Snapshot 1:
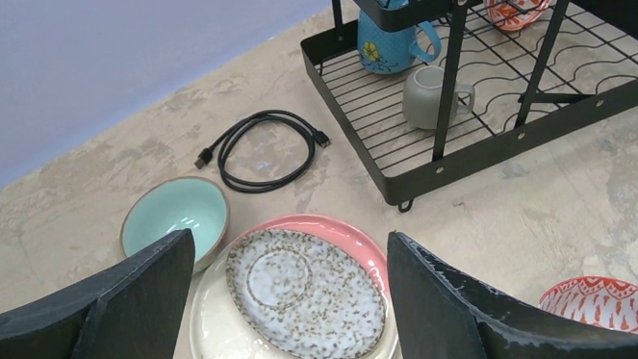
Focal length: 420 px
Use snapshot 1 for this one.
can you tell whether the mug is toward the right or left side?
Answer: right
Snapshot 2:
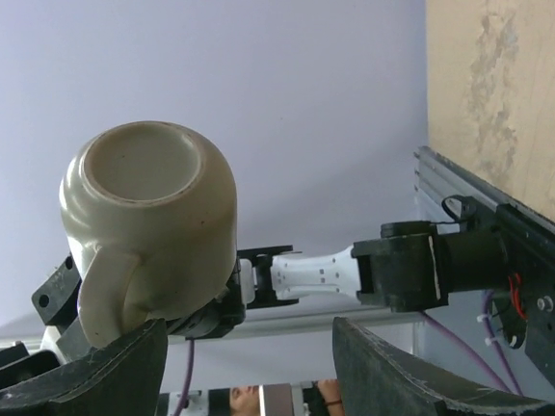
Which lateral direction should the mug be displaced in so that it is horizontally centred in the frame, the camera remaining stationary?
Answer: right
